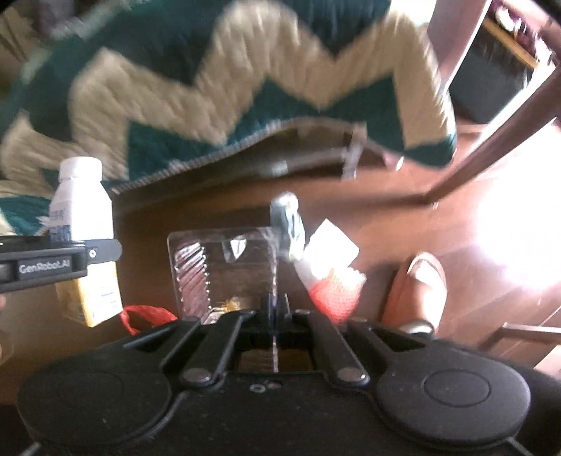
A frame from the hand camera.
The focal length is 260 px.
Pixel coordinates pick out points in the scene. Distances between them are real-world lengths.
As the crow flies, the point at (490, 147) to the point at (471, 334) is 38.3 centimeters.
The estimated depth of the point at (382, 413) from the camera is 4.3 centimeters.
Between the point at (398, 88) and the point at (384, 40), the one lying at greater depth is the point at (398, 88).
